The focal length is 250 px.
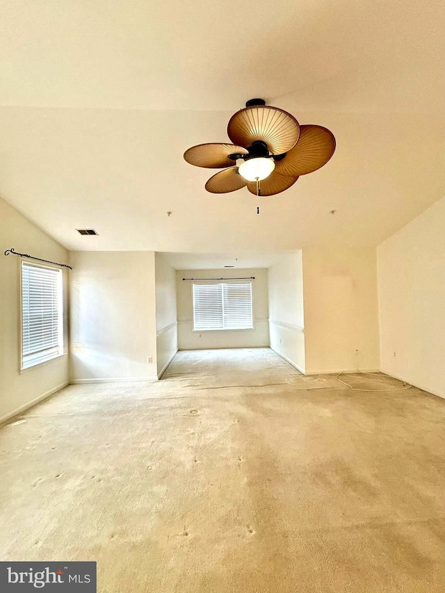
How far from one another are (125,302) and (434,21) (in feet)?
14.7

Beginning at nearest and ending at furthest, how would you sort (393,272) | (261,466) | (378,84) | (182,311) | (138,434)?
(378,84)
(261,466)
(138,434)
(393,272)
(182,311)

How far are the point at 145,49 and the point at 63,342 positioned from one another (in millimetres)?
4292

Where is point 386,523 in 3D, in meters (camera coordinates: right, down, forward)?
(0.98, 1.35, 1.51)

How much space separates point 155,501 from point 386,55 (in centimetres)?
302

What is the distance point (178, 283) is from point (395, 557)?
670cm

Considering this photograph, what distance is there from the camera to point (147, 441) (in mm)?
2518

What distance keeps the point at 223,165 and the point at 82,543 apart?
242 centimetres

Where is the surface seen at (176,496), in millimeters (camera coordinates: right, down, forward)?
(-317, 1388, 1767)

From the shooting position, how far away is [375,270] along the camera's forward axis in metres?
4.71

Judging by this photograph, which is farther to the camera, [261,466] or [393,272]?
[393,272]

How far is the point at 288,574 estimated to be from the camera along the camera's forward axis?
4.02ft

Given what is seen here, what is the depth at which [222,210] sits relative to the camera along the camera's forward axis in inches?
134

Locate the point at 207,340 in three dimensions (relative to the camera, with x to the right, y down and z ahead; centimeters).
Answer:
(-44, 128, 743)

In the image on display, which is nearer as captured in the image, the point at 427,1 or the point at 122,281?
the point at 427,1

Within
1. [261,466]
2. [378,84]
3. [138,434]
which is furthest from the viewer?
[138,434]

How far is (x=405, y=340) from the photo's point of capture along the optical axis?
13.3 ft

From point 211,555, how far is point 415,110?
10.4 ft

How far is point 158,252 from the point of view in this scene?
469 cm

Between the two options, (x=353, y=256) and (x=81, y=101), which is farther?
(x=353, y=256)

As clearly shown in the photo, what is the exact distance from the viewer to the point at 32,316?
3559mm

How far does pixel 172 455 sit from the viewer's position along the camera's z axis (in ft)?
7.42

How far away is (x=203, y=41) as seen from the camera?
126 centimetres
